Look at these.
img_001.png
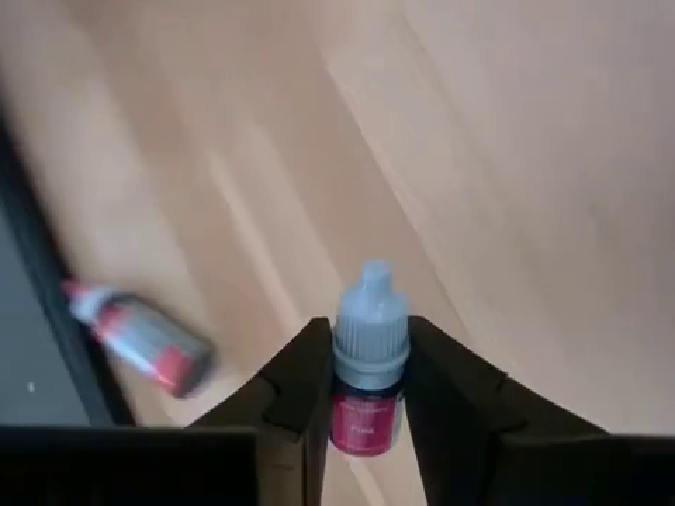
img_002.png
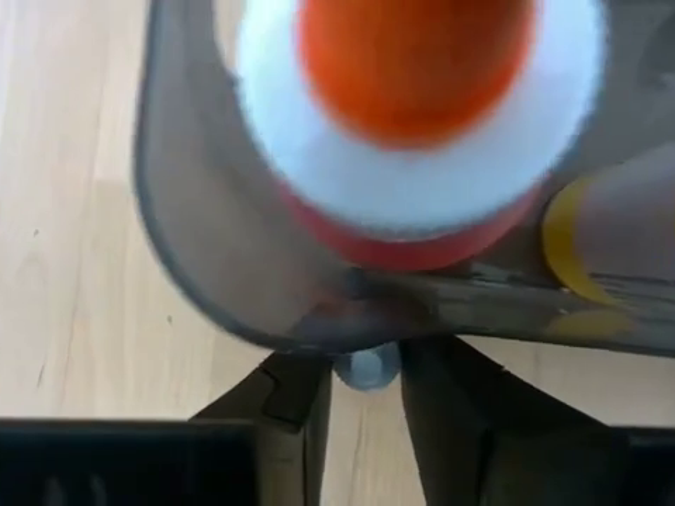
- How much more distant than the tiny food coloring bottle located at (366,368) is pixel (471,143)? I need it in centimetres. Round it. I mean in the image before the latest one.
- 13 cm, approximately.
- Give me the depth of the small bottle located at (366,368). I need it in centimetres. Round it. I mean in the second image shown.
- 10 cm or so.
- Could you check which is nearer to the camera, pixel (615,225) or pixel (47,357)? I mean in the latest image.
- The nearer one is pixel (615,225).
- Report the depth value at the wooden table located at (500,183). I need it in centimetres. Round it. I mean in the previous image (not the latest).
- The wooden table located at (500,183) sits about 22 cm away.
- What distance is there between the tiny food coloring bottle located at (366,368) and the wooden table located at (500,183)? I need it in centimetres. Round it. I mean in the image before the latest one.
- Roughly 15 cm in a straight line.
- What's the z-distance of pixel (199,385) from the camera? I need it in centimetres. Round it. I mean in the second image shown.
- 14 cm or so.
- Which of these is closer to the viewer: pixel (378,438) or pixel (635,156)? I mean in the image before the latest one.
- Pixel (378,438), by the look of it.
